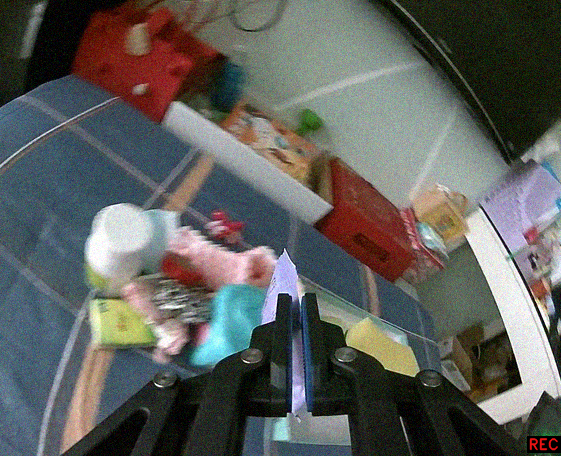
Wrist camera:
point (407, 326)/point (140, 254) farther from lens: Point (407, 326).
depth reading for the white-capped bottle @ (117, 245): 195 mm.
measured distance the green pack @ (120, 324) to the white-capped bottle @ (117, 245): 86 mm.
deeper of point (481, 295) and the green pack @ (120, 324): Point (481, 295).
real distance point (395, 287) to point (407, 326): 117 mm.
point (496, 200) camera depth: 799 mm.
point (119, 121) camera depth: 394 mm.
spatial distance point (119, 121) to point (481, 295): 1800 mm.
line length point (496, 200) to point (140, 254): 1099 mm.
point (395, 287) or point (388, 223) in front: Point (395, 287).
